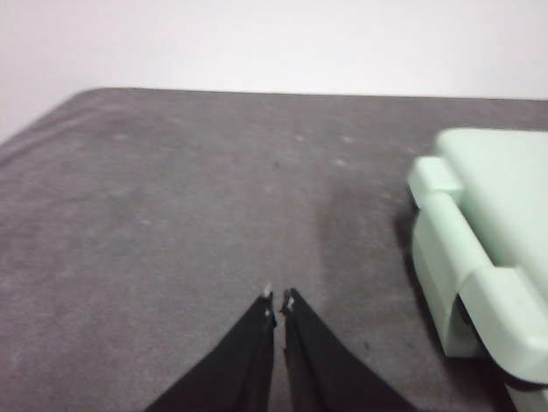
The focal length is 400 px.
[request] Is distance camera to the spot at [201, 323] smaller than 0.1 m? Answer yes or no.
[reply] No.
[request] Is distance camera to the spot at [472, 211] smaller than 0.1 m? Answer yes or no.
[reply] No.
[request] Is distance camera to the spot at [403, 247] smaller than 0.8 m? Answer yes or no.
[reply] Yes.
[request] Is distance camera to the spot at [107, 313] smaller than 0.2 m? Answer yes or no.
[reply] No.
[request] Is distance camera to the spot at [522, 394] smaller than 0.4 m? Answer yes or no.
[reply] Yes.
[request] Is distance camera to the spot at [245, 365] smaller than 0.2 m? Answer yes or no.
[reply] Yes.
